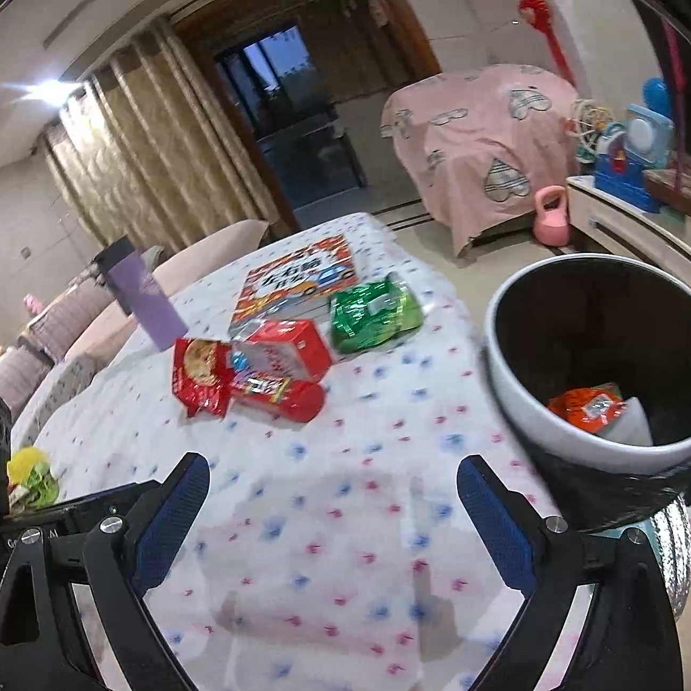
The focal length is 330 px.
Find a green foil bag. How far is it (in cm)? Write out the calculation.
Position in the image: (369, 317)
Edges: (329, 329), (416, 299)
Apparent span = √((416 − 329)² + (329 − 299)²) = 92 px
True span ≈ 7.8 cm
Distance from the camera = focal length × true span / apparent span = 330 × 7.8 / 92 = 28.0 cm
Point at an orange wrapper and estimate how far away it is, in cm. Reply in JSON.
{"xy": [587, 407], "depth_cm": 21.1}
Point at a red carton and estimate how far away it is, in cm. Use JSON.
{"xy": [292, 348], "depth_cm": 26.3}
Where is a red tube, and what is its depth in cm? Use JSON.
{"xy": [284, 396], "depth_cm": 24.7}
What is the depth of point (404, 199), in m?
2.340
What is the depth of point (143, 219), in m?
2.074
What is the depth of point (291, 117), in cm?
278.0
